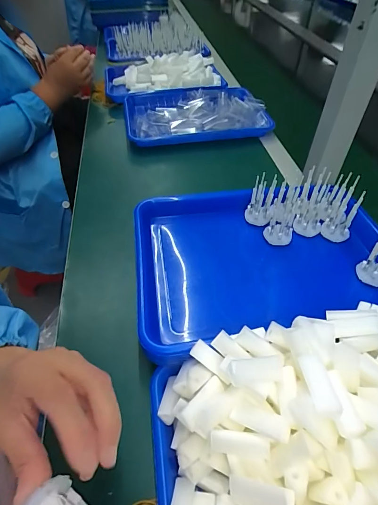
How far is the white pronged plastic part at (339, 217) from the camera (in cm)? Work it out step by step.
Edge pixels: (360, 176), (320, 233)
True size ≈ 9.8 cm
Size in pixels = √((360 - 320)² + (233 - 176)²) = 70 px
Focal length ≈ 310 px
Distance = focal length × true size / size in pixels = 310 × 9.8 / 70 = 43.4 cm
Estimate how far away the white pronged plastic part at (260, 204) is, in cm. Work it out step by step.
Edge pixels: (276, 174), (257, 226)
True size ≈ 8.0 cm
Size in pixels = √((276 - 257)² + (226 - 174)²) = 55 px
Distance = focal length × true size / size in pixels = 310 × 8.0 / 55 = 45.1 cm
